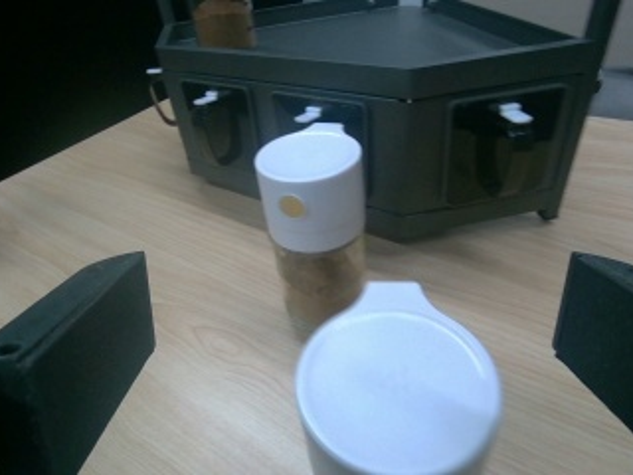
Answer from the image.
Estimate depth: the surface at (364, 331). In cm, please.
14.2 centimetres
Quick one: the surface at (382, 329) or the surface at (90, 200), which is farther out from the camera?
The surface at (90, 200)
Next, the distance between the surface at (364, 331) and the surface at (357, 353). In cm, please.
0.9 centimetres
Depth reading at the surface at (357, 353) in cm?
13.7 centimetres
